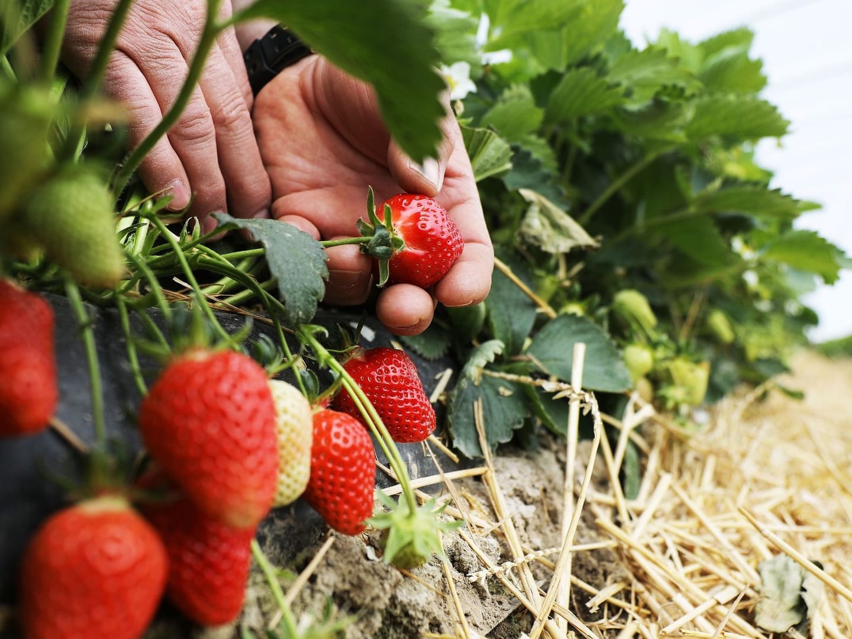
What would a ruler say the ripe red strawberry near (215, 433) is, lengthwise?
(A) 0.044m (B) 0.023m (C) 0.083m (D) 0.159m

A

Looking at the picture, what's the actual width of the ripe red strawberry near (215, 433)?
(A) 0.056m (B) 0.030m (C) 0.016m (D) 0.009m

B

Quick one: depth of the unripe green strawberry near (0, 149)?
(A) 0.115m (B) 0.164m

B

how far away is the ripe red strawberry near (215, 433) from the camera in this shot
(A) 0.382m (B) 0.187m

B

